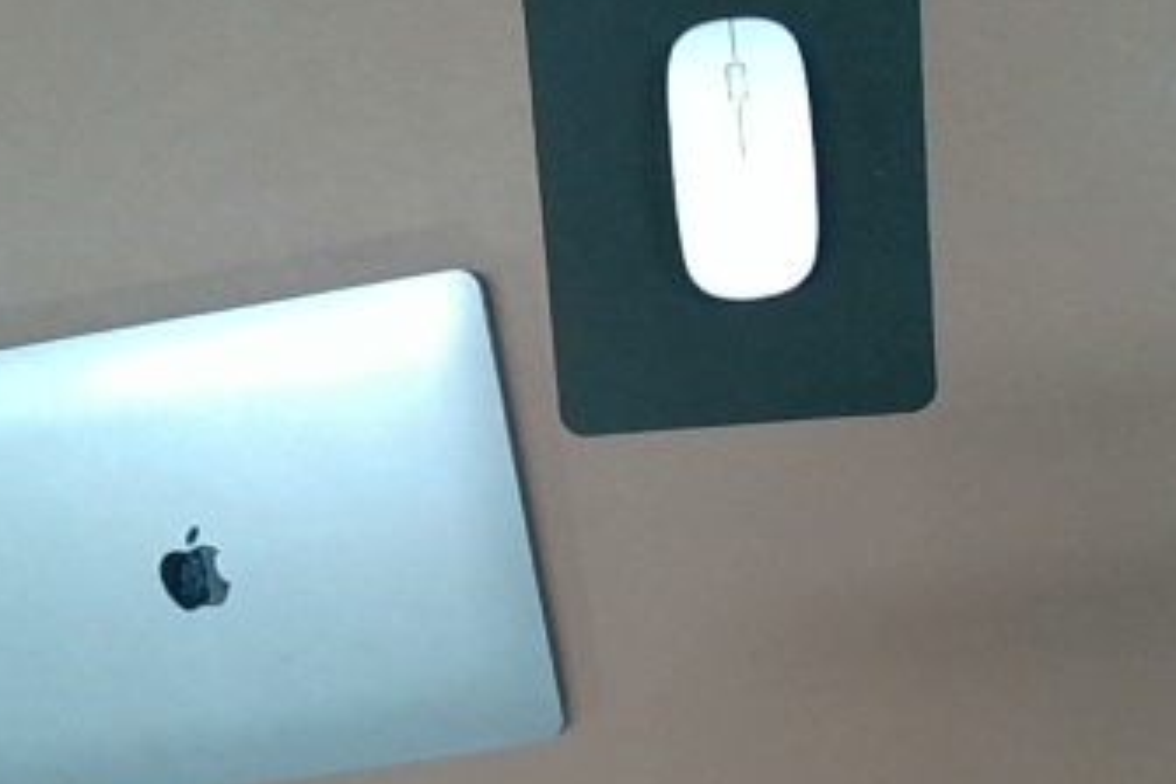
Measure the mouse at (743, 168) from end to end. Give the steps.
Actual size ≈ 11.4 cm
Endpoints: (732, 17), (753, 300)
Size in the image = √((753 - 732)² + (300 - 17)²) = 284 px
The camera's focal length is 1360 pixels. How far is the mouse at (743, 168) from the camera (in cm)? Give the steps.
Distance from the camera = focal length × actual size / size in the image = 1360 × 11.4 / 284 = 54.6 cm
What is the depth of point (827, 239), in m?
0.582
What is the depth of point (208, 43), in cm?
56.9
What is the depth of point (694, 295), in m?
0.587
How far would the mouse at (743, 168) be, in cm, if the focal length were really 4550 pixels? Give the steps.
Distance from the camera = focal length × actual size / size in the image = 4550 × 11.4 / 284 = 182.6 cm
